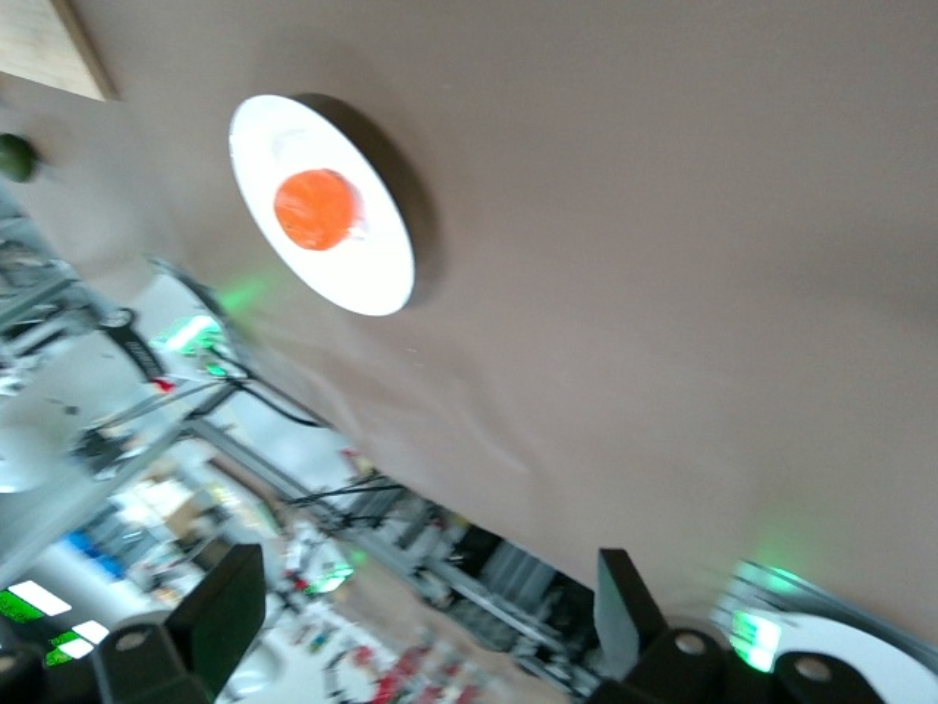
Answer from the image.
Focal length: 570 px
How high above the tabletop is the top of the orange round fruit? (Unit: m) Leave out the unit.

0.06

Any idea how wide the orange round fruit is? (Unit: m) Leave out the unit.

0.07

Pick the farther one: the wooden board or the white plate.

wooden board

